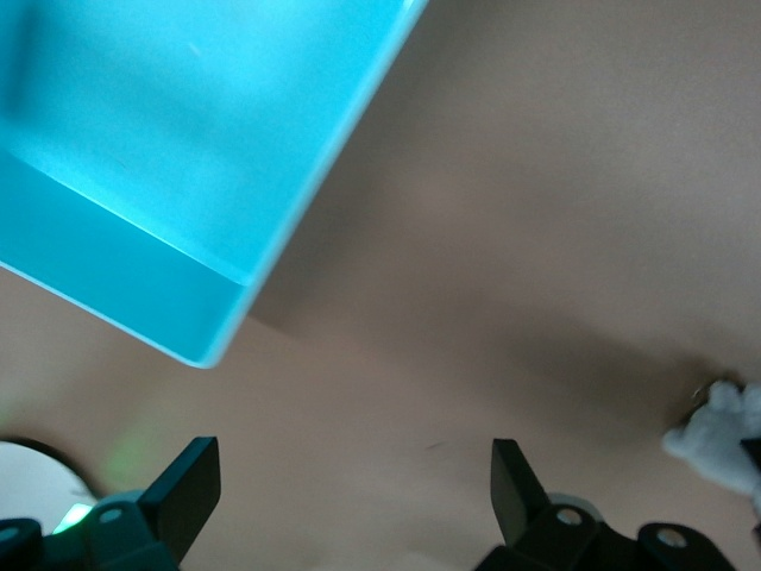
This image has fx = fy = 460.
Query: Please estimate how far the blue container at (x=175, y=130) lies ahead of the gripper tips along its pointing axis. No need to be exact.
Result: 19 centimetres
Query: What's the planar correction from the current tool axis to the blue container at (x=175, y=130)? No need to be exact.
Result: Left 15 centimetres, then up 17 centimetres
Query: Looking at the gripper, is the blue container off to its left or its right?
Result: Left
